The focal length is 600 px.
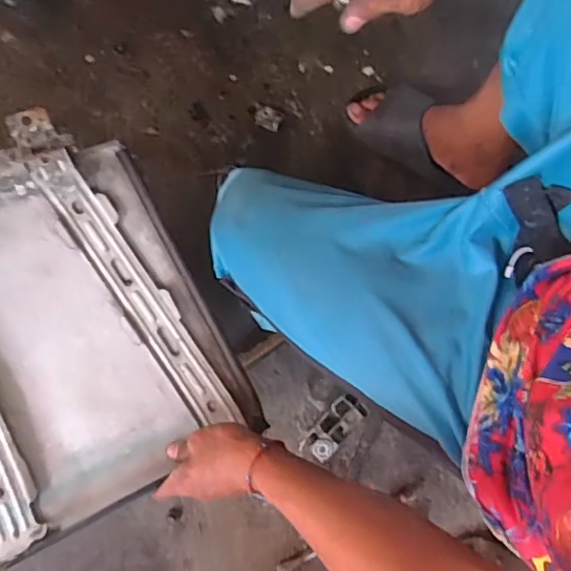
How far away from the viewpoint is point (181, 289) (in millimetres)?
685

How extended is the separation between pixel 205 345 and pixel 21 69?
54.4 cm

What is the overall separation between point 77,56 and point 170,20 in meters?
0.15

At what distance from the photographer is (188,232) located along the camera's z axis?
2.849ft

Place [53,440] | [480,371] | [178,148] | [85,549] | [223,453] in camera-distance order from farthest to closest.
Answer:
[178,148] > [85,549] > [53,440] > [223,453] > [480,371]

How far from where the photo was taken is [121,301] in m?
0.68

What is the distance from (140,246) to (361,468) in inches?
16.07

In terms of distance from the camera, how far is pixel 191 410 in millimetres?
663

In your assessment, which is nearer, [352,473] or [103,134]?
[352,473]

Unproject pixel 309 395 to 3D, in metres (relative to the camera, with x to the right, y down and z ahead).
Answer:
(0.032, 0.148, 0.807)

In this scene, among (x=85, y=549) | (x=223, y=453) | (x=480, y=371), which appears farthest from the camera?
(x=85, y=549)

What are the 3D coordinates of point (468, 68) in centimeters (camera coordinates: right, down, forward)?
(29.5, -34.9, 96.3)

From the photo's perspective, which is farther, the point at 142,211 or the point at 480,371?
the point at 142,211

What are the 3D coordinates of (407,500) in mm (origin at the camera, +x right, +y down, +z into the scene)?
(161, 283, 789)

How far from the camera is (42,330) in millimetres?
672

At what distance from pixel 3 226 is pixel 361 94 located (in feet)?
1.72

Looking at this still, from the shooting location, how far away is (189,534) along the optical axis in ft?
2.55

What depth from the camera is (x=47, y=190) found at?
26.28 inches

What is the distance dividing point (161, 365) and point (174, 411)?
0.05m

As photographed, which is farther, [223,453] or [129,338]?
[129,338]

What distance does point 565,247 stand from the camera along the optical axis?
1.839 feet

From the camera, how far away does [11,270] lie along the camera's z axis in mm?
676

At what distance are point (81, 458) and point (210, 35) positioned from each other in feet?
2.15
